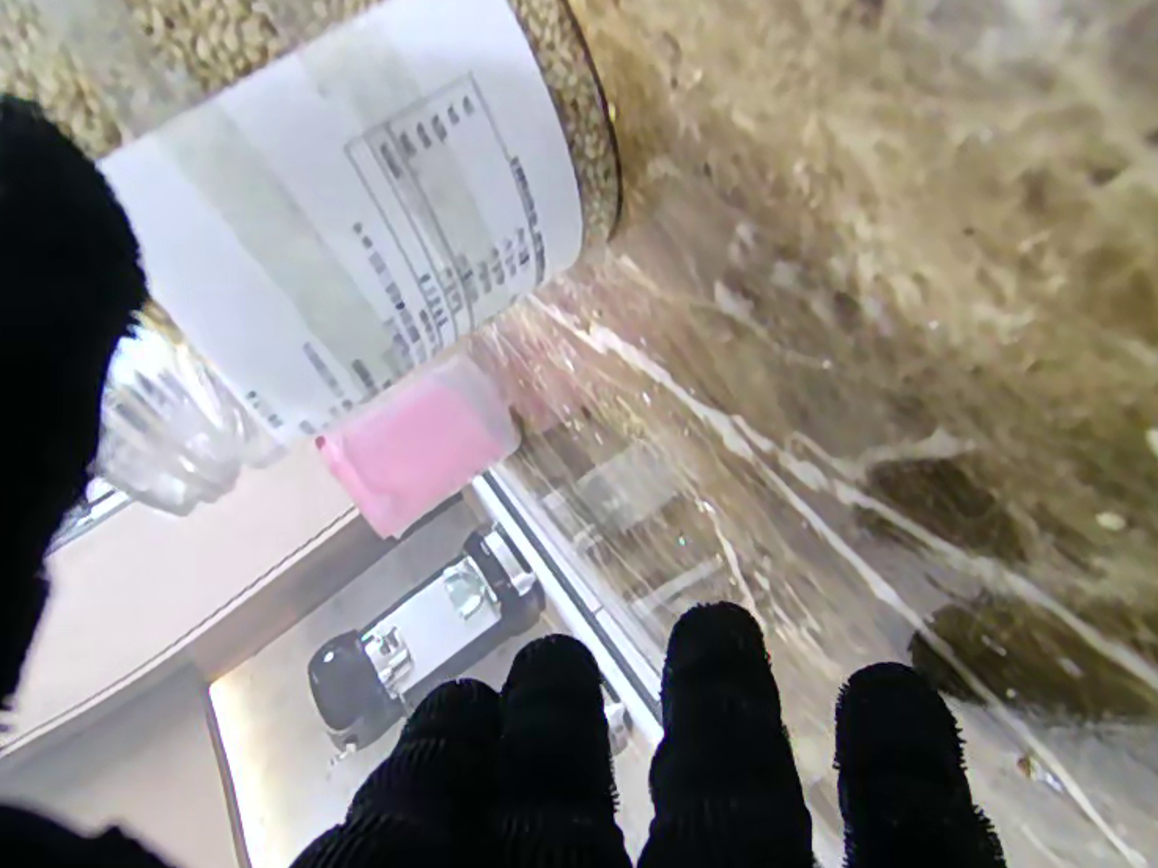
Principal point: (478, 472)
> so where's the white label relative to the camera? x, y, z please, in centimetres, axes x right, y down, z forward.
(-2.1, -3.5, 11.5)
> Tell me the x, y and z of the jar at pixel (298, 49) as seen from the camera, in centimetres, with x right, y down, z forward.
(-2.7, -5.2, 10.9)
